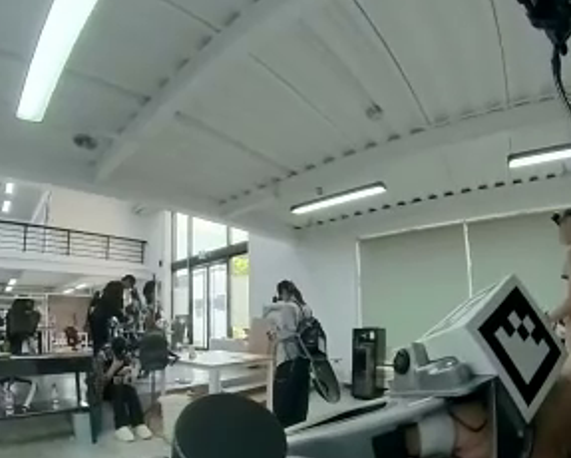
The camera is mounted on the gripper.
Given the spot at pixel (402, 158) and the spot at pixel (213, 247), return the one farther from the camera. The spot at pixel (213, 247) is more distant.
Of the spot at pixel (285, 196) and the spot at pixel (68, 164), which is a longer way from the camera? My answer is the spot at pixel (285, 196).
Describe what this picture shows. A bright, white-ceilinged indoor workspace with several people, tables and equipment, seen from a low tilted angle with a black-and-white patterned block close by on the right.
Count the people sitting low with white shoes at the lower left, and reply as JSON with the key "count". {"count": 1}
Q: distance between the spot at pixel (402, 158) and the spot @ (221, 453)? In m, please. Approximately 3.32 metres.
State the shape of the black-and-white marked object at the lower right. It is a box-like block with flat, square-looking faces.
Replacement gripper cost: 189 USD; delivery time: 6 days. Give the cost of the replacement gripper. 189 USD
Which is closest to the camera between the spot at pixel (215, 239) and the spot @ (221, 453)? The spot @ (221, 453).
